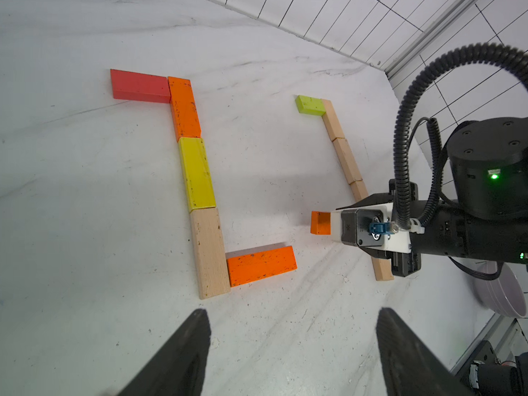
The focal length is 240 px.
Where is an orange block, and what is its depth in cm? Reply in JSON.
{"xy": [253, 267], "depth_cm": 28.1}
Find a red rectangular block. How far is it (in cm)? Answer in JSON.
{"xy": [139, 87], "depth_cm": 28.7}
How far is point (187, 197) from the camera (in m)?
0.281
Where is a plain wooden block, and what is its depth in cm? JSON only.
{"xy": [205, 225], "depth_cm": 26.8}
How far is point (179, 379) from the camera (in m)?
0.072
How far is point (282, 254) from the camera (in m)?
0.309
